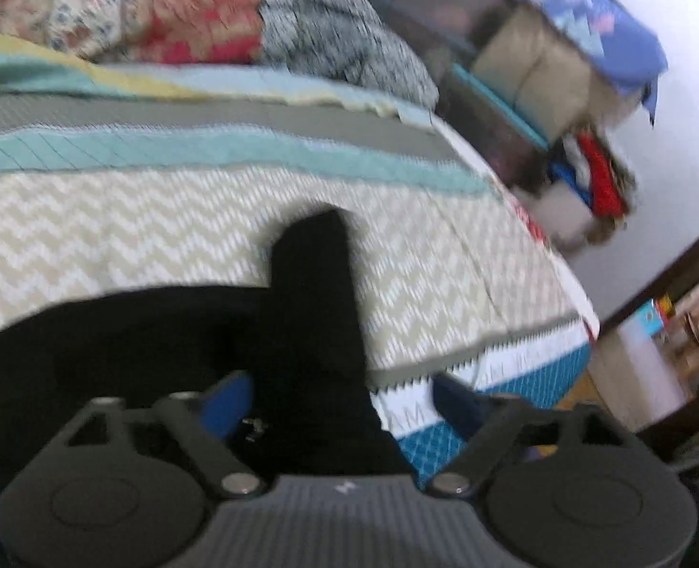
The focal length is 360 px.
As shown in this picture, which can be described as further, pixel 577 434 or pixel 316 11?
pixel 316 11

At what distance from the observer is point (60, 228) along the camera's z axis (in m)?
0.247

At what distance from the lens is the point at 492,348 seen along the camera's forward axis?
1.251 feet

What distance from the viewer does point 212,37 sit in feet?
1.638

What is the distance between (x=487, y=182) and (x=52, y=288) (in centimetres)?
77.4

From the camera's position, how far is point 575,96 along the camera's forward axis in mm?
657

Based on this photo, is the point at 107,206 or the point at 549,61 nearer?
the point at 107,206

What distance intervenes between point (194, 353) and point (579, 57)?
3.208ft

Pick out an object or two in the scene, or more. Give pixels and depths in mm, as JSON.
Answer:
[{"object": "black pants", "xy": [145, 348], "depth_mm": 200}, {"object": "bed cover", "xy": [97, 233], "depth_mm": 265}]

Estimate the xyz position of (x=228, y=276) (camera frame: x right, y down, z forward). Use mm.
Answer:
(-107, -7, 307)

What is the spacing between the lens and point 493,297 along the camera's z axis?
1.457 ft

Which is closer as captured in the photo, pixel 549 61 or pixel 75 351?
pixel 75 351

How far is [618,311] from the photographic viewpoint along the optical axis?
1460mm

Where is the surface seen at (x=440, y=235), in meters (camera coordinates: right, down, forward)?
(0.128, -0.069, 0.489)

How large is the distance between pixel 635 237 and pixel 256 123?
66.61 inches

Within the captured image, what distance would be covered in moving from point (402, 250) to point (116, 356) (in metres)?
0.330

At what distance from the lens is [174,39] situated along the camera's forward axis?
0.457 m

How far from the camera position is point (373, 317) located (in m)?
0.341
